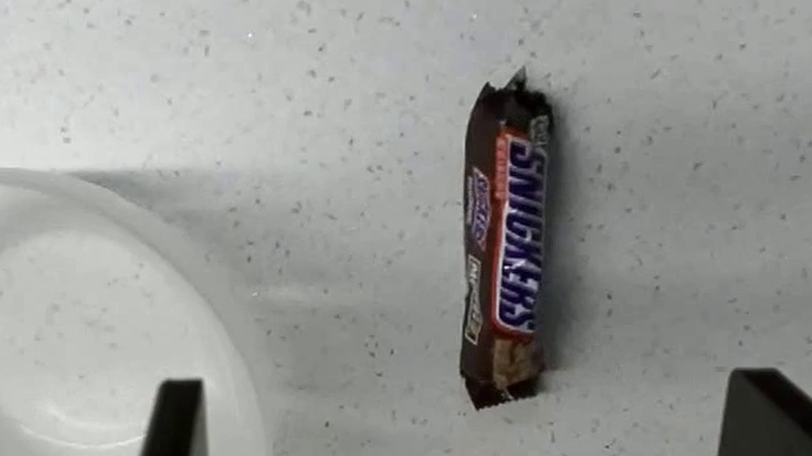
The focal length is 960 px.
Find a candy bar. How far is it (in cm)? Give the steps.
Location: (506, 250)
Edge pixels: (498, 404), (511, 79)
Apparent size = √((511 - 498)² + (404 - 79)²) = 325 px
Actual size ≈ 13.5 cm
Distance from the camera = focal length · actual size / apparent size = 960 · 13.5 / 325 = 39.9 cm
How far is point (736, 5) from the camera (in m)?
0.350
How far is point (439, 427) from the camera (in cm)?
42.8
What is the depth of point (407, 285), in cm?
40.5
